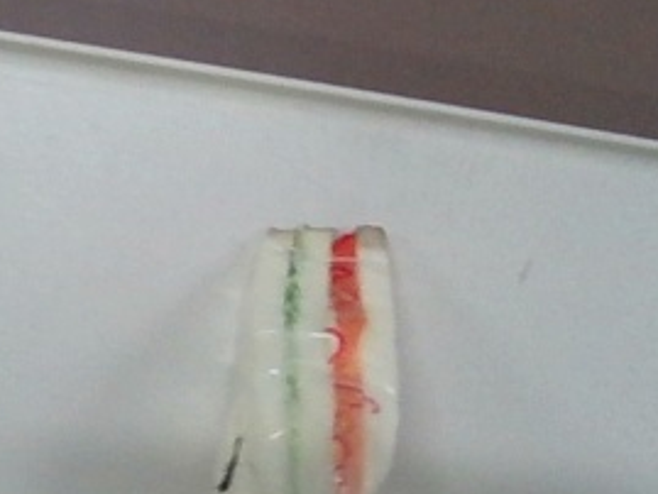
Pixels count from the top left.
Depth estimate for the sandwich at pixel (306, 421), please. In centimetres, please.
33.9cm.
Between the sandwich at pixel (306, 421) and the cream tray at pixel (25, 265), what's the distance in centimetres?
12.5cm.
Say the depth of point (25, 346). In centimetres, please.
35.8cm.
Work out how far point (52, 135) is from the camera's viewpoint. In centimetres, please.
36.2cm.
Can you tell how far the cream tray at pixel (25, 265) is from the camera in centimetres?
35.9cm.
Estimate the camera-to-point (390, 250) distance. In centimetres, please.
37.9cm.
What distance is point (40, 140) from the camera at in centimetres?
36.1cm.
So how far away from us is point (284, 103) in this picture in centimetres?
37.5cm.
